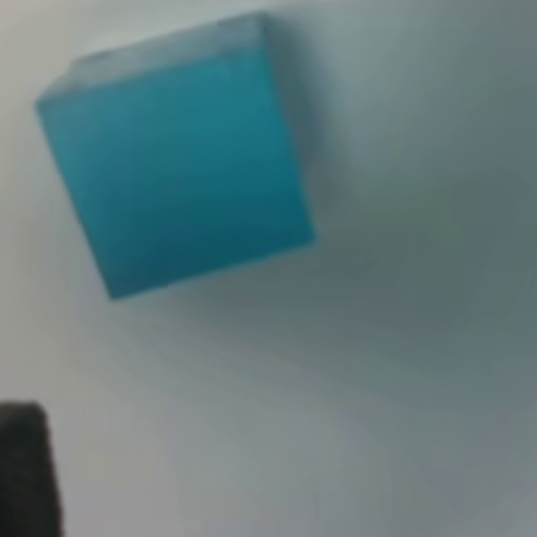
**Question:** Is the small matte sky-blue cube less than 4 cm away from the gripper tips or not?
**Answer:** no

